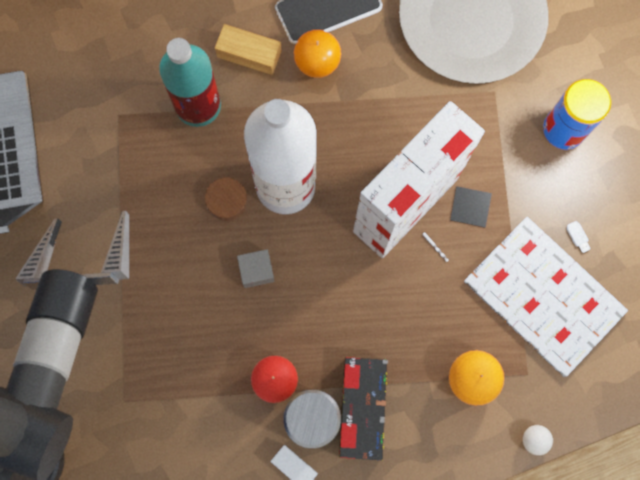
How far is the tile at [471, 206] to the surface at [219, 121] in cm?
40

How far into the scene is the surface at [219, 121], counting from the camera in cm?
136

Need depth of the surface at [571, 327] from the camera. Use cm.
129

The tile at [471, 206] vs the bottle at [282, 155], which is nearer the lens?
bottle

